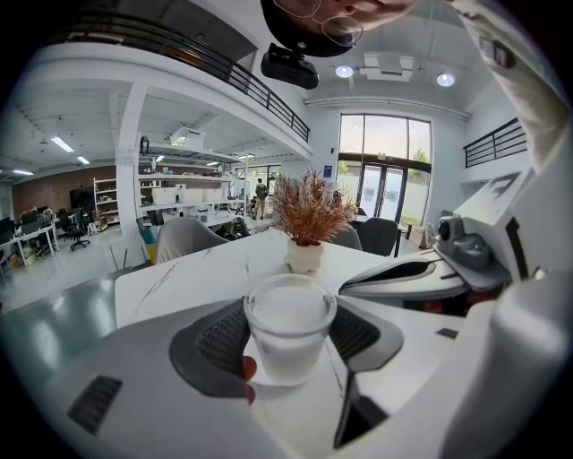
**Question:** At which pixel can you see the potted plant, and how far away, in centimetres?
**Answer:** <306, 220>, 31.6 centimetres

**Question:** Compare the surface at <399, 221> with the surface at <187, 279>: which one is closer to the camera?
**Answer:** The surface at <187, 279>

